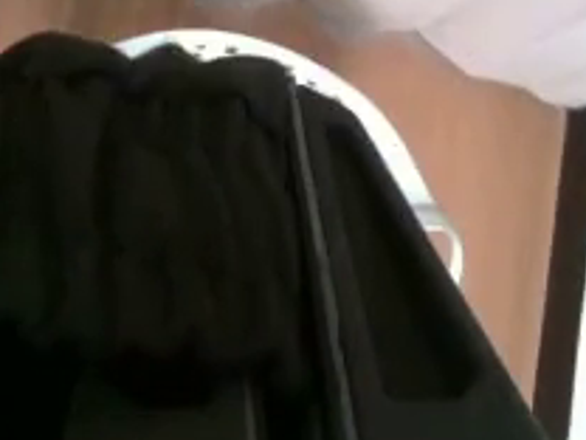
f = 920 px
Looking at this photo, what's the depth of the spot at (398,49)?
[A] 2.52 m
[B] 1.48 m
B
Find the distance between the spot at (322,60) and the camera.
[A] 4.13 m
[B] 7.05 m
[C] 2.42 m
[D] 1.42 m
D
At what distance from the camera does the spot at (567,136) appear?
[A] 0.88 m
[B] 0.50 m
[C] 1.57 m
C
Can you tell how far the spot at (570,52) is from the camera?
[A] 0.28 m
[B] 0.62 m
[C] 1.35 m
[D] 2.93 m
C
